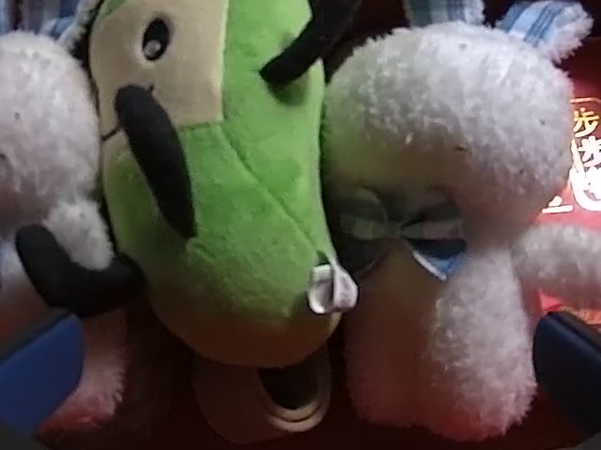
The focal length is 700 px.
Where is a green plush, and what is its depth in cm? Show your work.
Pixel: (208, 51)
Endpoints: (104, 144), (319, 156)
Apparent size = sqrt((319 - 104)**2 + (156 - 144)**2) = 215 px
True size ~ 5.8 cm
Distance from the camera = focal length * true size / apparent size = 700 * 5.8 / 215 = 18.9 cm
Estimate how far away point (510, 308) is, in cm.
17.8
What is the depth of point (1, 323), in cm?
16.6
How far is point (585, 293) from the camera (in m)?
0.172
